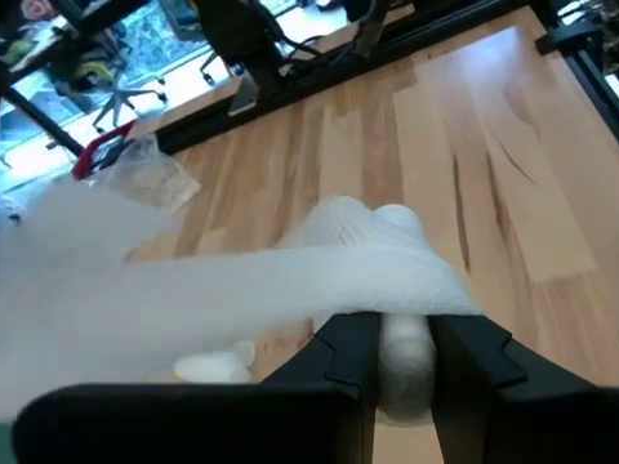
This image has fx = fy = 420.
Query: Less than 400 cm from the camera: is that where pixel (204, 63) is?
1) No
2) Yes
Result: 2
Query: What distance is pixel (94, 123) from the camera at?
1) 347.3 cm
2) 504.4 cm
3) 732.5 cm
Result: 1
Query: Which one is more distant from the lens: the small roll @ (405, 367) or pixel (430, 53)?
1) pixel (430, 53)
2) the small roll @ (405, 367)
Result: 1
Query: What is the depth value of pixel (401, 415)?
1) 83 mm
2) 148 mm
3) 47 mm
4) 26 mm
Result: 1
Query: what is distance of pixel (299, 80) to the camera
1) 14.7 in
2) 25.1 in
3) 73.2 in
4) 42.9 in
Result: 2
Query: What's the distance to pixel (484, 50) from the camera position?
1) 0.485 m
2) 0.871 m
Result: 1
